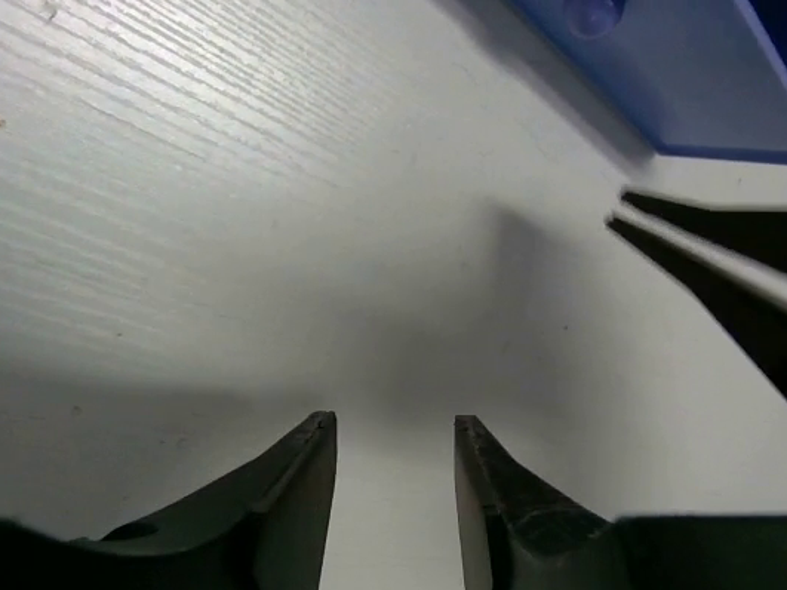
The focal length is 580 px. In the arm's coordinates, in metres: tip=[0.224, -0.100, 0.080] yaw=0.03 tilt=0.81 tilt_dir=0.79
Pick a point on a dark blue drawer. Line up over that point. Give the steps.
Dark blue drawer: at (737, 80)
Going straight down, the gripper lands at: (278, 353)
Gap right in the image ≈ 0.148 m
Gap up in the image ≈ 0.088 m
Image right, in the arm's axes = (cos(yaw), sin(yaw)) = (cos(0.03), sin(0.03)) = (1.000, 0.030)
Image up, in the arm's axes = (-sin(yaw), cos(yaw)) = (-0.030, 1.000)
Move = gap right · image right + gap up · image up = 0.148 · (1.000, 0.030) + 0.088 · (-0.030, 1.000) = (0.145, 0.092) m
Target = tip + move = (0.224, -0.100) + (0.145, 0.092) = (0.369, -0.008) m
Length of the move = √(0.145² + 0.092²) = 0.172 m
Lined up already (within 0.02 m)? 0.172 ≥ 0.02, so no
